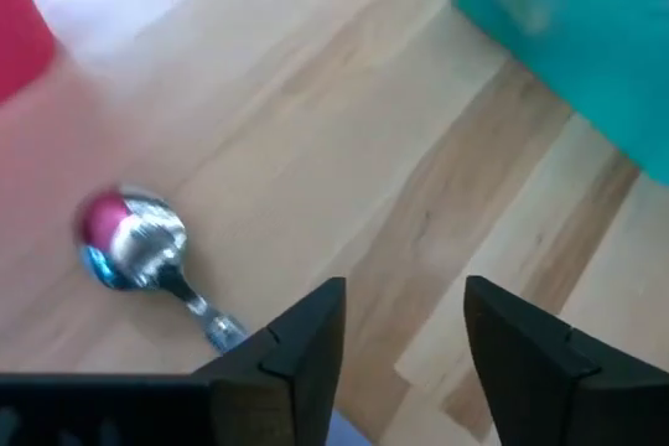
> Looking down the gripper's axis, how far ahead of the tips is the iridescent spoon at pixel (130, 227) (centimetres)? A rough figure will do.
~4 cm
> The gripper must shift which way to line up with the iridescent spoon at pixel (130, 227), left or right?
Left
